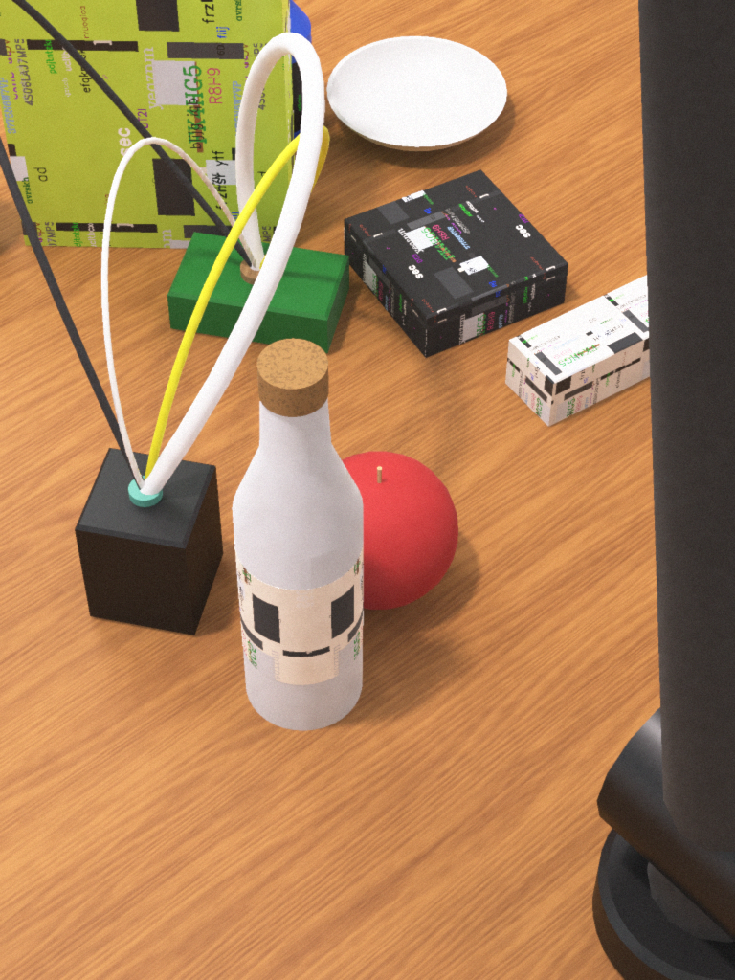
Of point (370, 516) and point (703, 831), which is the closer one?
point (703, 831)

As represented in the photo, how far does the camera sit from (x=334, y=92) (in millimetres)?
1244

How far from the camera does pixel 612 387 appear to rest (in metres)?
1.082

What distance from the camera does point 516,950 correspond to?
85.5cm

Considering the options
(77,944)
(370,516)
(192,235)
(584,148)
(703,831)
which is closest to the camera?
(703,831)

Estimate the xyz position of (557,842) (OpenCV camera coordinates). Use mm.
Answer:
(91, 170, 892)

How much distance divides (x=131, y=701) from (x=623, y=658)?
0.255 m

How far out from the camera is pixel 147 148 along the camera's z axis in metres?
1.111

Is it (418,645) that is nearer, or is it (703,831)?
(703,831)

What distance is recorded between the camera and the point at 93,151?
1113mm

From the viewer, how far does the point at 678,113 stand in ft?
1.386

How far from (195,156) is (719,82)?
74.1 cm

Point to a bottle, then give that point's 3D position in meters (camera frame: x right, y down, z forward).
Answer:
(299, 550), at (-0.031, 0.027, 0.828)

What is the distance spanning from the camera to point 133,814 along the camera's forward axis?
0.901 metres

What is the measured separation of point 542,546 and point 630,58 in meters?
0.452

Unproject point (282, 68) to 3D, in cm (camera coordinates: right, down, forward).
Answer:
(-4.9, -24.2, 106.5)

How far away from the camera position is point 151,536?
36.15 inches

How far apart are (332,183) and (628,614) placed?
0.388 metres
